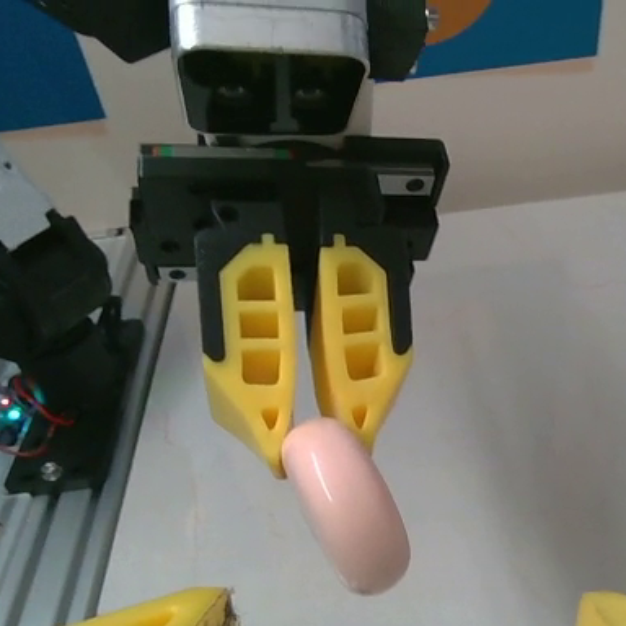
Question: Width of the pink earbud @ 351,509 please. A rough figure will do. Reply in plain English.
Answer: From the image, the width of the pink earbud @ 351,509 is estimated at 21 millimeters.

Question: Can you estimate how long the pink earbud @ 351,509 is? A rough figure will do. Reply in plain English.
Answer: Physically, the pink earbud @ 351,509 is about 47 millimeters in length.

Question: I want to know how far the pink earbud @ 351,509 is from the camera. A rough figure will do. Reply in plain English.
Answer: The z-distance from the camera to the pink earbud @ 351,509 is 155 millimeters.

